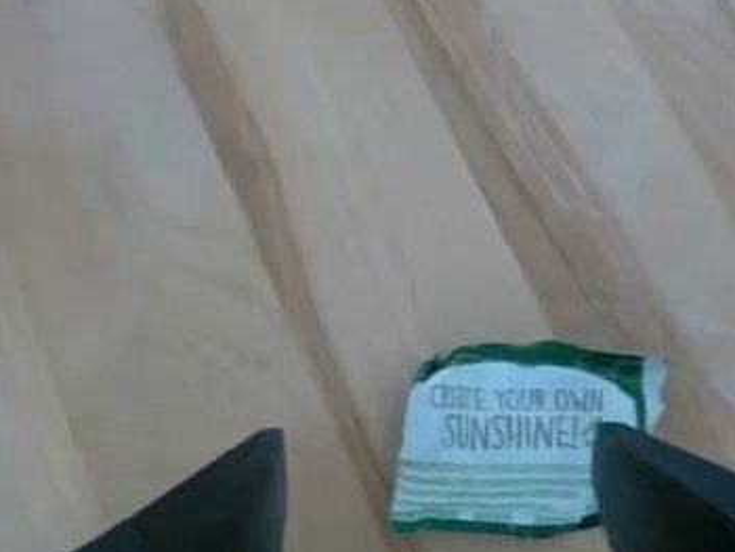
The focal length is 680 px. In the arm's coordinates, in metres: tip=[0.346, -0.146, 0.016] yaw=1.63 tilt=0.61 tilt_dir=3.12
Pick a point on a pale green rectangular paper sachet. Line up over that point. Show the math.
Pale green rectangular paper sachet: at (509, 401)
Spot straight below the gripper: (426, 452)
Offset right in the image ≈ 0.016 m
Offset up in the image ≈ 0.008 m
Image right, in the arm's axes = (cos(yaw), sin(yaw)) = (cos(1.63), sin(1.63)) = (-0.059, 0.998)
Image up, in the arm's axes = (-sin(yaw), cos(yaw)) = (-0.998, -0.059)
Move = offset right × image right + offset up × image up = 0.016 × (-0.059, 0.998) + 0.008 × (-0.998, -0.059) = (-0.009, 0.015) m
New position = tip + move = (0.346, -0.146) + (-0.009, 0.015) = (0.337, -0.131) m
Length of the move = √((-0.009)² + 0.015²) = 0.017 m
Lined up already (within 0.02 m)? 0.017 < 0.02, so yes
